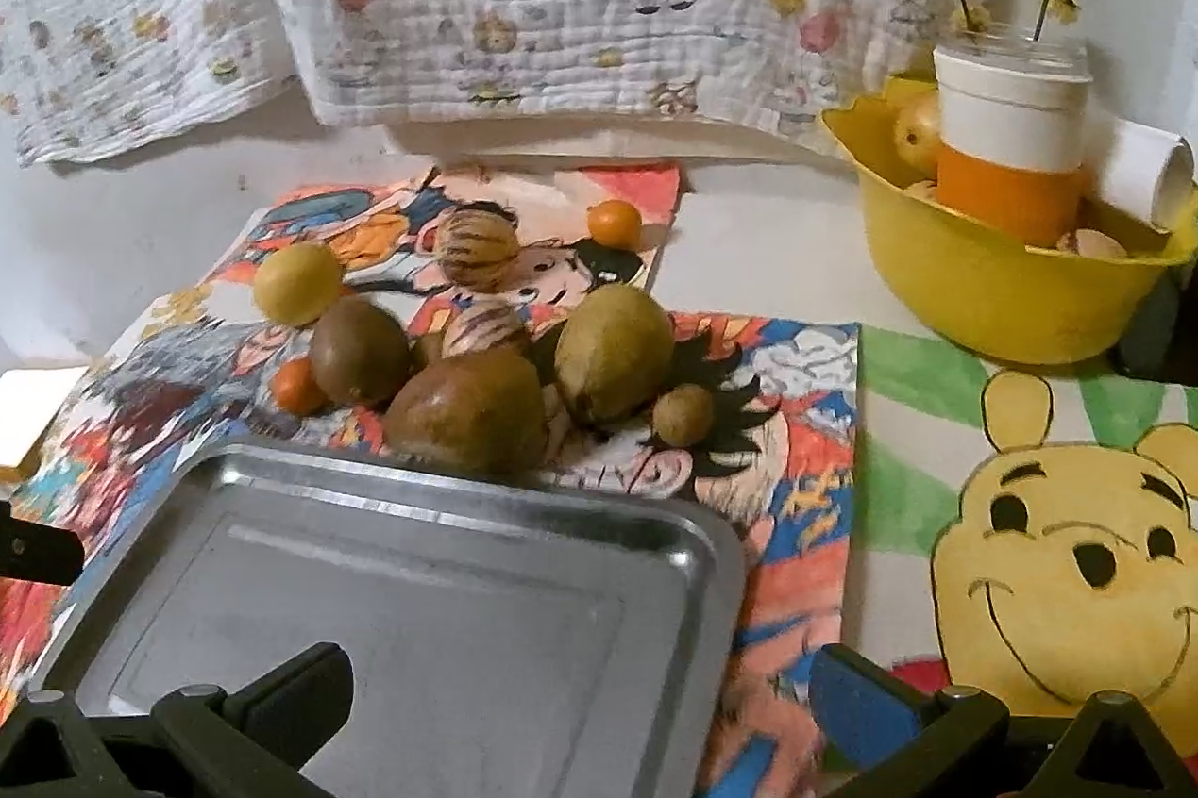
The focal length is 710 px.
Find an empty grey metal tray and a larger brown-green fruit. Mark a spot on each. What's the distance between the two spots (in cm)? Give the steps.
Empty grey metal tray: at (403, 576), depth ≈ 30.0 cm
Larger brown-green fruit: at (613, 352), depth ≈ 31.0 cm
Offset across the image ≈ 13.4 cm
Depth offset = 31.0 − 30.0 = 1.0 cm
Total distance = √(offset across the image² + depth offset²) = √(13.4² + 1.0²) = 13.4 cm
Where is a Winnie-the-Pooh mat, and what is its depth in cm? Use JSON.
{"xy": [1083, 586], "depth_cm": 23.8}
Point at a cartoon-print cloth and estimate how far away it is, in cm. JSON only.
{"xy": [800, 435], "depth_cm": 31.1}
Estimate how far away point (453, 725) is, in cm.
25.0
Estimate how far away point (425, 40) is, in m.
0.405
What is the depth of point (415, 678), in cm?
26.5
